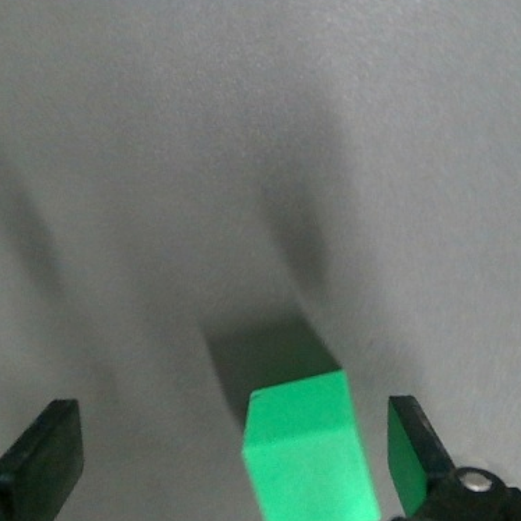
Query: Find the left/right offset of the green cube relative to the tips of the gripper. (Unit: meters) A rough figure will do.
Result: 0.02 metres to the right
